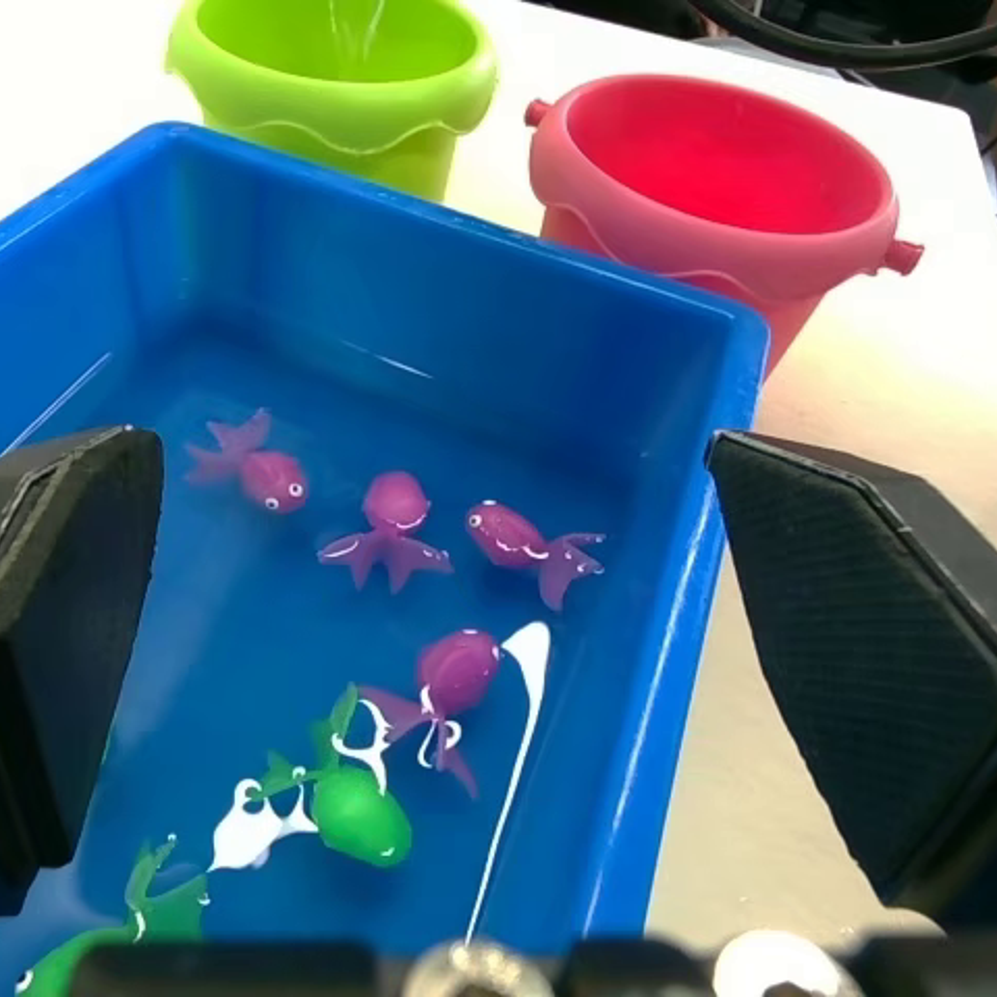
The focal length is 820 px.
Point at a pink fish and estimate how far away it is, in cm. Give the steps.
Location: (395, 507)
Edges: (321, 559), (422, 520)
Size in pixels = √((422 - 321)² + (559 - 520)²) = 108 px
Actual size ≈ 3.0 cm
Depth = focal length × actual size / size in pixels = 820 × 3.0 / 108 = 22.8 cm
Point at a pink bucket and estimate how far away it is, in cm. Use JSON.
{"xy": [709, 185], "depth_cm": 31.2}
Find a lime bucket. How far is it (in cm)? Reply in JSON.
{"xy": [372, 104], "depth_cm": 26.4}
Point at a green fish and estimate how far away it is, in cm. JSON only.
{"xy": [169, 914], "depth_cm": 16.0}
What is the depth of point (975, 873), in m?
0.06
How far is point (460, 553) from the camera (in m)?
0.23
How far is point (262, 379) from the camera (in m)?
0.28
